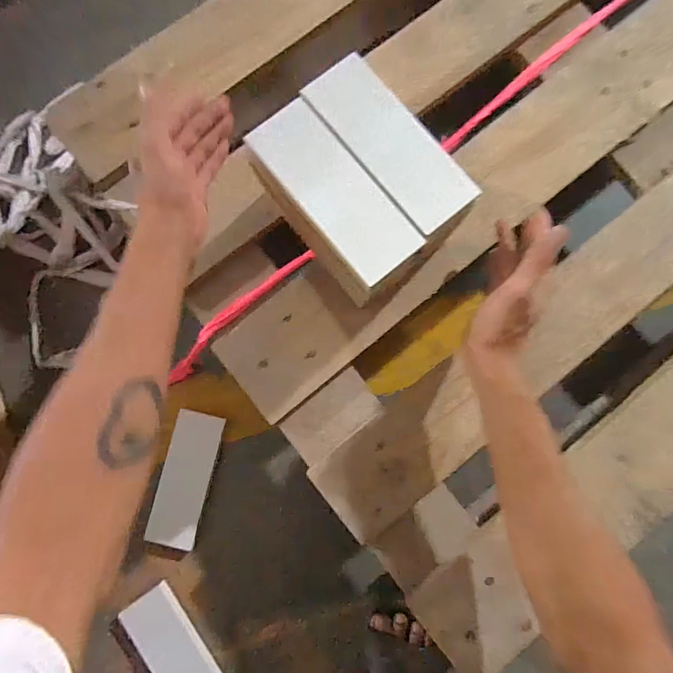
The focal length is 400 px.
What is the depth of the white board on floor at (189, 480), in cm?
55.9
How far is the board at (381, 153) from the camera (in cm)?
36.4
